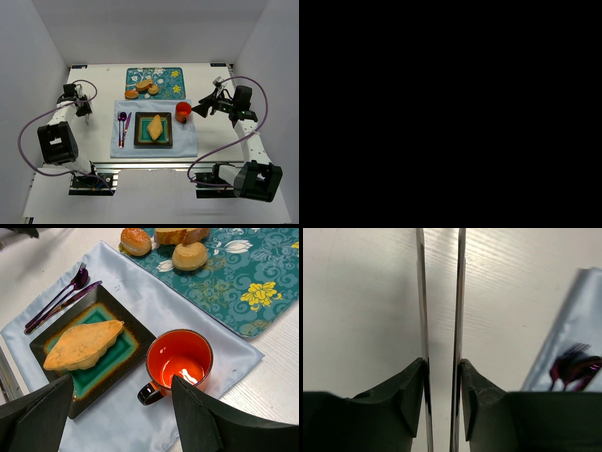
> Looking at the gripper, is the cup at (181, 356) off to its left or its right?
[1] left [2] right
[2] right
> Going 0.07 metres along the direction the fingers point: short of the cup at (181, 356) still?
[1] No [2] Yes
[2] Yes
